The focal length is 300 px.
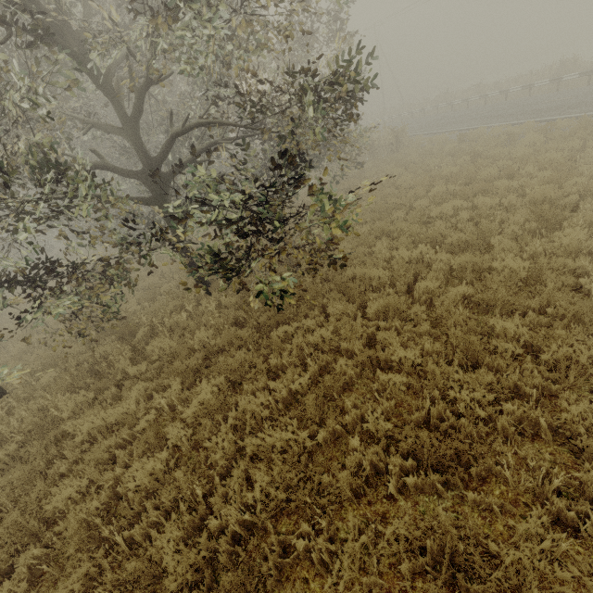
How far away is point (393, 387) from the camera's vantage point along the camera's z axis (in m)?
4.68

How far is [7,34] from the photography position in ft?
15.5

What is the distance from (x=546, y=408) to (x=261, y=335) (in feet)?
17.7

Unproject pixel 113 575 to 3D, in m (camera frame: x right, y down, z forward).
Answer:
(-2.28, 3.48, 3.69)

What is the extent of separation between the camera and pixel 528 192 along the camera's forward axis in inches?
325

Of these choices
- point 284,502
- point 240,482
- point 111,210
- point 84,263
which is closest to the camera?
point 284,502

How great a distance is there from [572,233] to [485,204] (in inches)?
110

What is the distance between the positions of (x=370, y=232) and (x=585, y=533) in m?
8.57

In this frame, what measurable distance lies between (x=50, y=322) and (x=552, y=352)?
634 inches

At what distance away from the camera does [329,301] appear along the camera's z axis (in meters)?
7.09

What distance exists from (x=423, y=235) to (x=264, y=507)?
7.36 metres

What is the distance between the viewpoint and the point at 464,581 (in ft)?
9.36

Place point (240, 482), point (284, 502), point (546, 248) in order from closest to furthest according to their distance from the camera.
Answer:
1. point (284, 502)
2. point (240, 482)
3. point (546, 248)

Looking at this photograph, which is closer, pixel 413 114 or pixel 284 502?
pixel 284 502

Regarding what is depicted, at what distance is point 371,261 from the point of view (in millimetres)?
7711

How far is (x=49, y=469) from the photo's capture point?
586 cm

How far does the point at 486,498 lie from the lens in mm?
3334

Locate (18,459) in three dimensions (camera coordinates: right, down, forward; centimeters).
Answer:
(-562, 328, 598)

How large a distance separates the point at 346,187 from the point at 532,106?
13.5 metres

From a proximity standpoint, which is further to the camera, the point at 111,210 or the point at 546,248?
the point at 111,210

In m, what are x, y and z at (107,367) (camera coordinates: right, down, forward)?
(-4.65, 1.75, 7.31)

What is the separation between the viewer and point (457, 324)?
5086 mm

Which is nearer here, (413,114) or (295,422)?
(295,422)
